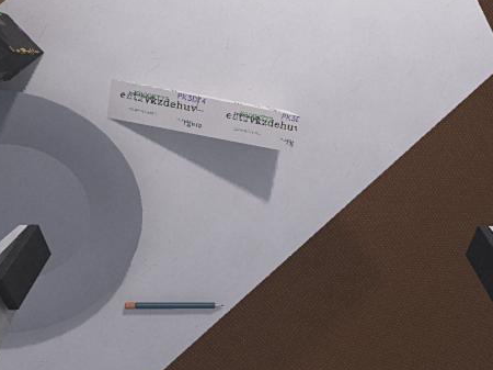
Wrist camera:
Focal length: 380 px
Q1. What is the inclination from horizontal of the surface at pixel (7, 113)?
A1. 11 deg.

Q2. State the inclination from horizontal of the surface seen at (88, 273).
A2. 12 deg.

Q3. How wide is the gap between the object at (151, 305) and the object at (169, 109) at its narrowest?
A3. 8.4 inches.

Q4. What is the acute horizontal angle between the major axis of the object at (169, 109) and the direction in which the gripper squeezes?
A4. 11 deg.

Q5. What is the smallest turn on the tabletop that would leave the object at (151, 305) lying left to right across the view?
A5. 10 deg.

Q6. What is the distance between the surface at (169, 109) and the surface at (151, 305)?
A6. 9.4 inches.

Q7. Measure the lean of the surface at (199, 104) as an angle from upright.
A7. 76 deg.

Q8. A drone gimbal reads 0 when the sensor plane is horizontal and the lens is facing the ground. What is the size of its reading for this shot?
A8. 22 deg.

